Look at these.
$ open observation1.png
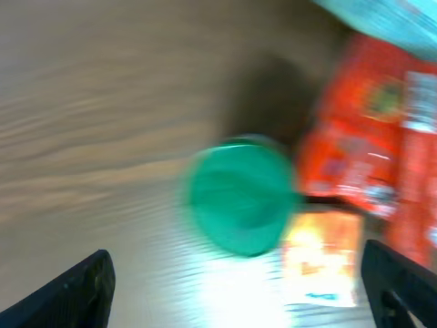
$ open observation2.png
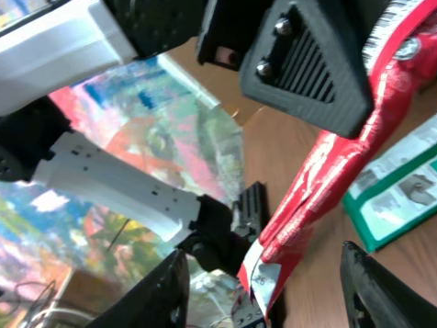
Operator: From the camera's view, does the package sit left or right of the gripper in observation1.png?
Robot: right
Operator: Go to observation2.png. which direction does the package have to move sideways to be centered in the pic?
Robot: left
